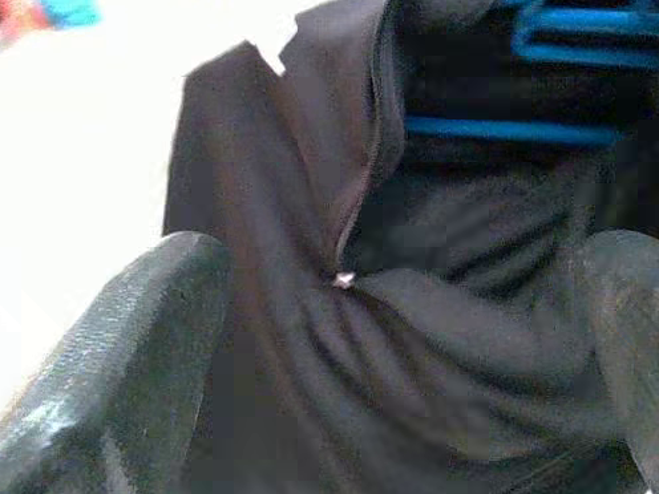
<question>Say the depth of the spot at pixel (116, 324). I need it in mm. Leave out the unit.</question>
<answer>68</answer>
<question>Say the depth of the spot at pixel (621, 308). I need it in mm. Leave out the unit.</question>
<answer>81</answer>
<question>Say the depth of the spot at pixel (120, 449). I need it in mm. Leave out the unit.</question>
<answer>63</answer>
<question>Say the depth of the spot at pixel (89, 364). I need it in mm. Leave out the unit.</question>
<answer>63</answer>
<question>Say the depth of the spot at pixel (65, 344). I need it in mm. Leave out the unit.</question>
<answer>65</answer>
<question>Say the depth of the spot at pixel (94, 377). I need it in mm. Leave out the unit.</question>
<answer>62</answer>
